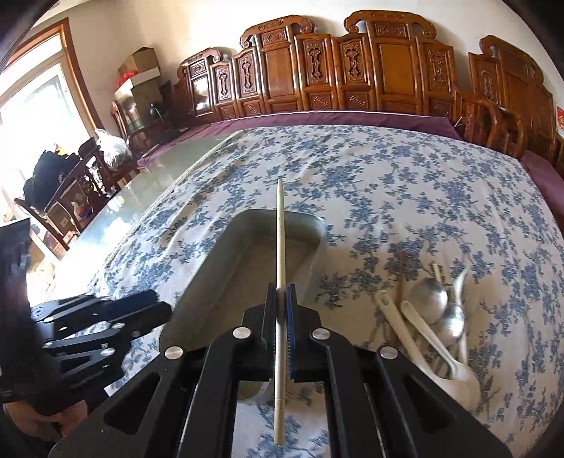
Question: Please determine whether the spot at column 263, row 159 is closer to the camera than the spot at column 286, row 242.
Answer: Nope

Question: What's the camera's distance to the spot at column 382, row 112? Answer in cm. A rough figure will do.
Answer: Roughly 93 centimetres

Question: Is the camera closer to the spot at column 437, row 196 than to the spot at column 302, row 76?
Answer: Yep

Question: Of the spot at column 207, row 340 and the spot at column 306, row 420, which is a longer way from the camera?
Answer: The spot at column 207, row 340

Question: Length of the straight line joining the spot at column 306, row 420 and the spot at column 263, row 159? Answer in cm. A rough figure will do.
Answer: Roughly 51 centimetres

Question: Kindly provide the distance between the spot at column 302, row 76 and the spot at column 382, row 112. Answer in cm. A rough figure will do.
Answer: Roughly 52 centimetres

